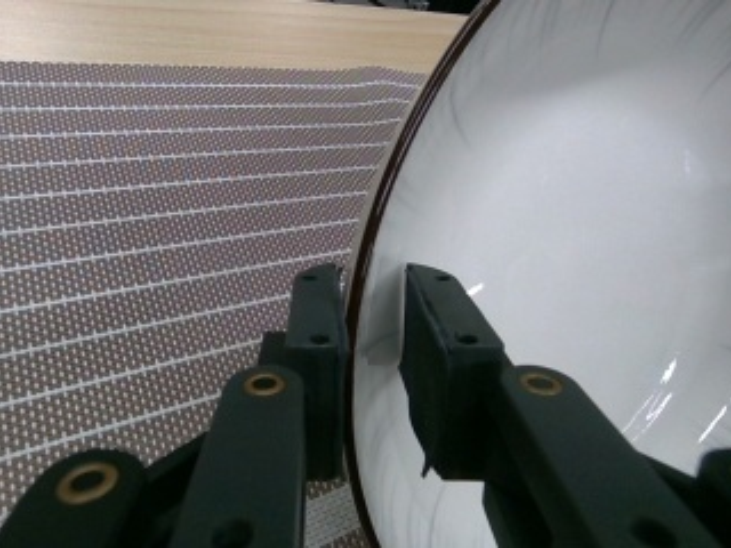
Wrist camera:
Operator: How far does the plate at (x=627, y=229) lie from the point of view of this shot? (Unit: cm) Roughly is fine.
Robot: 15
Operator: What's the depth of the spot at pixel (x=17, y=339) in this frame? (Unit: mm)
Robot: 125
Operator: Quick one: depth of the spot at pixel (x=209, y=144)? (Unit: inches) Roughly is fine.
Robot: 7
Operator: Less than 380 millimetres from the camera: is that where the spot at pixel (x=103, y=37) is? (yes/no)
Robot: yes
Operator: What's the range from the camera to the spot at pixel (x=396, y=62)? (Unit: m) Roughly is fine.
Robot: 0.28
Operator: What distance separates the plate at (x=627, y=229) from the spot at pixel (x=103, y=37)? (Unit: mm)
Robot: 210
